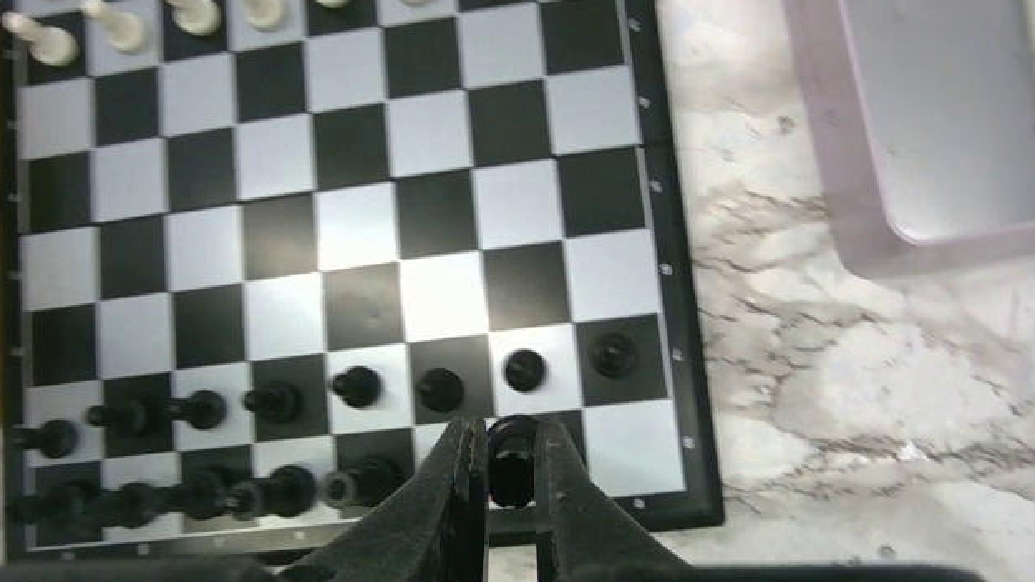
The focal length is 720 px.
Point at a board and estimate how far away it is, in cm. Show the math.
Location: (362, 188)
Edge pixels: (2, 236), (685, 236)
Size in the image = 685 - 2 = 683 px
Physical size ~ 27.8 cm
Distance from the camera = focal length * physical size / size in the image = 720 * 27.8 / 683 = 29.3 cm
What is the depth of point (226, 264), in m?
0.283
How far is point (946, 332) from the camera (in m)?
0.267
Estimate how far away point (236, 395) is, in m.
0.277
